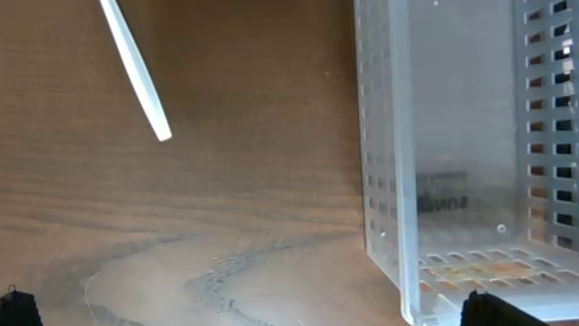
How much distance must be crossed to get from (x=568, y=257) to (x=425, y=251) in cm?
7.8

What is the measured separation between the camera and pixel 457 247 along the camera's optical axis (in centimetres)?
30.8

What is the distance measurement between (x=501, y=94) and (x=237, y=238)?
0.643ft

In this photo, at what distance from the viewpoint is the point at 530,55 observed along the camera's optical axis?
29.8 cm

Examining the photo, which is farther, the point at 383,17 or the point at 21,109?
the point at 21,109

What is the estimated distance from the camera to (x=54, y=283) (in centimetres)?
26.5

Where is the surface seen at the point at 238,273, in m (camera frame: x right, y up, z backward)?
(-0.033, -0.070, -0.284)

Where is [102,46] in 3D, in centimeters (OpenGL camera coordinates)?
(-11.4, 7.1, -26.4)

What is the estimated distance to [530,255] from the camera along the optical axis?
29.2 centimetres

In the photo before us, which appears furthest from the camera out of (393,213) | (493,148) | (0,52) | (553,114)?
(493,148)

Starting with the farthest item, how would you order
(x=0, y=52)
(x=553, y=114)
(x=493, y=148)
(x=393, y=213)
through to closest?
(x=493, y=148), (x=553, y=114), (x=0, y=52), (x=393, y=213)

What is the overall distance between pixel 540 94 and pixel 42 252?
322 millimetres

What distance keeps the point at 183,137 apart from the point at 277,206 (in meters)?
0.073

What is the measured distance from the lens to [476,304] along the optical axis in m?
0.094

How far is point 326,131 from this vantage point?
0.952 ft

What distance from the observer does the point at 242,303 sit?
285 millimetres

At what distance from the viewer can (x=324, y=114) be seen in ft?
0.950

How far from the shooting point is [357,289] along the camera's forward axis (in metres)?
0.298

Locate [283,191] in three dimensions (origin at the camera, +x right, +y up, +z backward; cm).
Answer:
(-0.5, -1.8, -28.7)

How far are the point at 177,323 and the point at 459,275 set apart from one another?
0.559 feet

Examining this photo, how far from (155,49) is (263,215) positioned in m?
0.122

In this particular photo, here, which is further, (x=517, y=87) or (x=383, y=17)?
(x=517, y=87)
